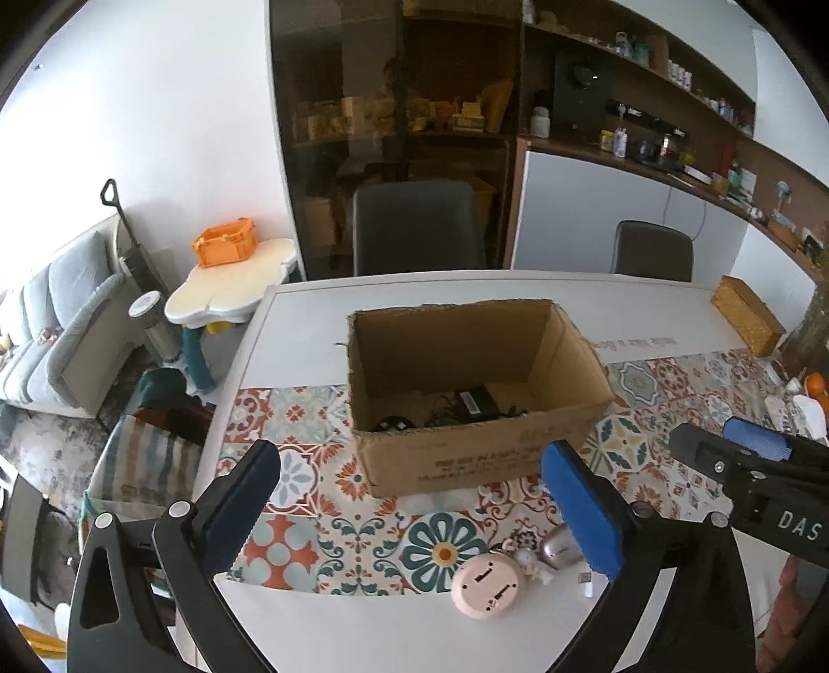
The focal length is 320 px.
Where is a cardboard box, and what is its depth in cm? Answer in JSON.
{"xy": [525, 349], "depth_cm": 38.6}
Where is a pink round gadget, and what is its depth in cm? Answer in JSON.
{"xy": [487, 583], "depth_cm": 23.3}
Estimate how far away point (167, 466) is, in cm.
36.1
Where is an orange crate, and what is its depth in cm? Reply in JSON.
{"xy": [231, 242], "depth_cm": 120.9}
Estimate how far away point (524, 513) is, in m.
0.312
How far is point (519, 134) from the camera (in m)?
0.900
